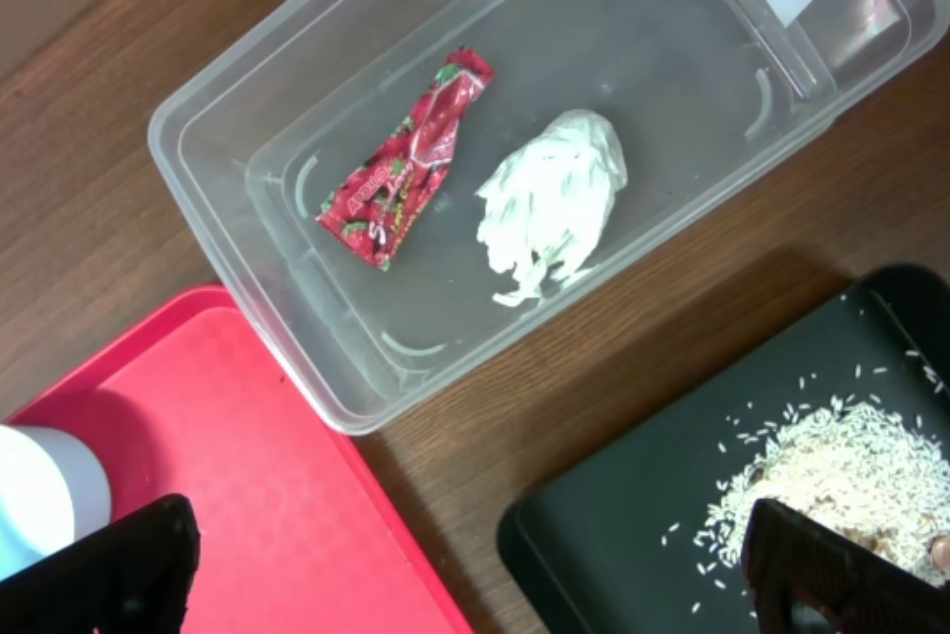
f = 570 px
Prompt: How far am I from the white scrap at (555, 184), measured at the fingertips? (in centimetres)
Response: approximately 25.0 cm

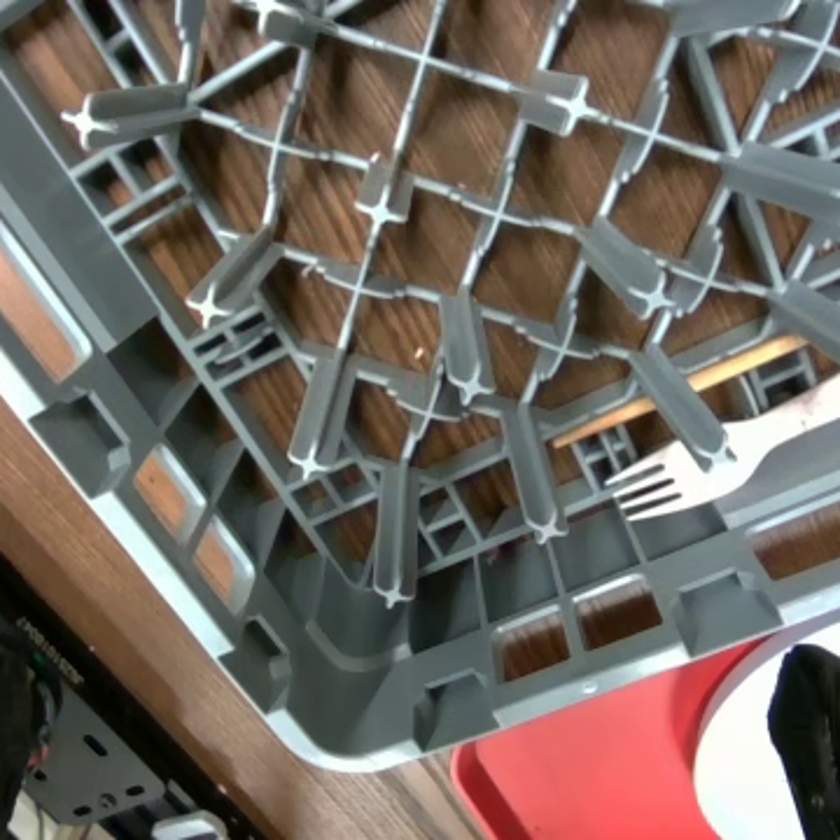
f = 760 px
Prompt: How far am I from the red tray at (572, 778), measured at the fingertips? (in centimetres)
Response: approximately 35.0 cm

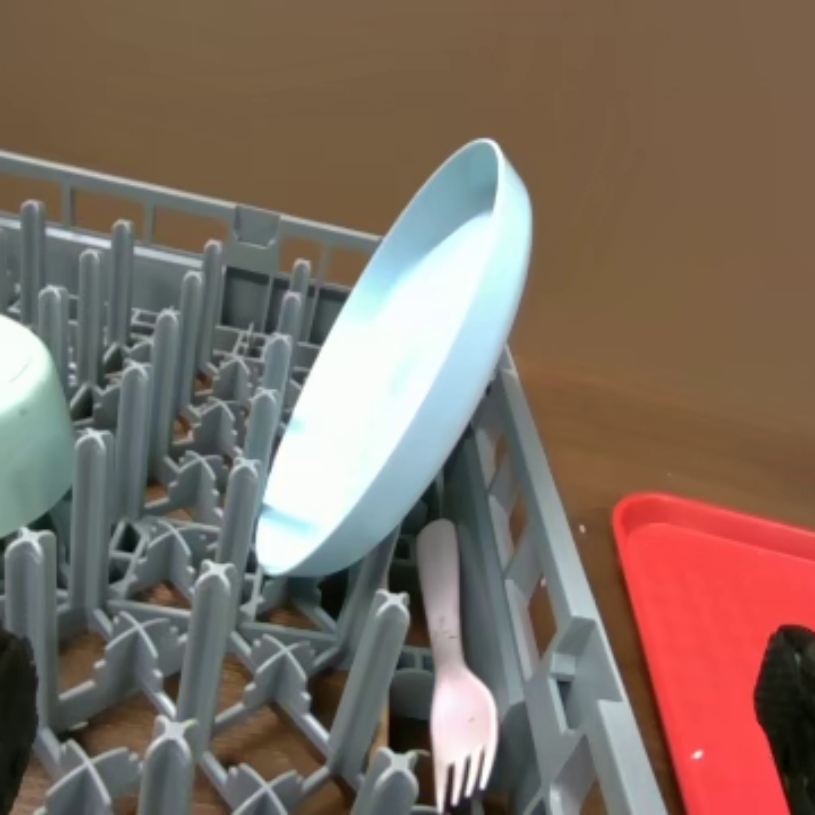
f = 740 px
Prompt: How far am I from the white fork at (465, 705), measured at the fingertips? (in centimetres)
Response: approximately 17.3 cm

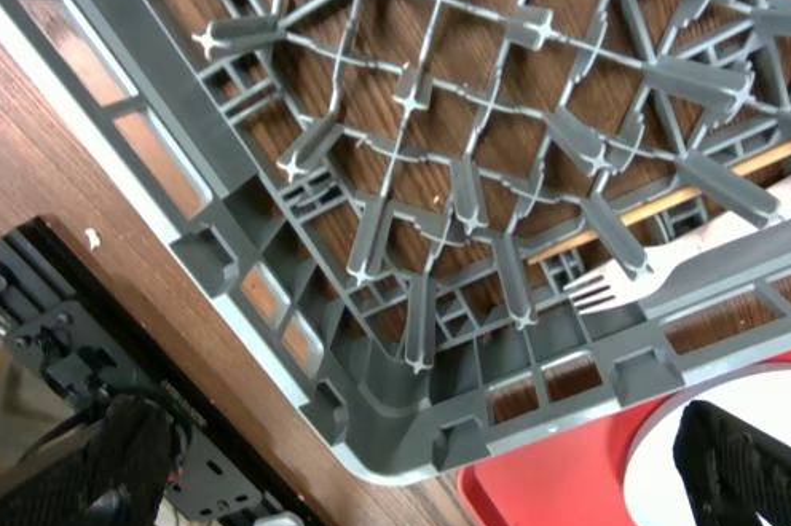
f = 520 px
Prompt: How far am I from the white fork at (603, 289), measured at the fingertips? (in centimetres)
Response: approximately 20.5 cm

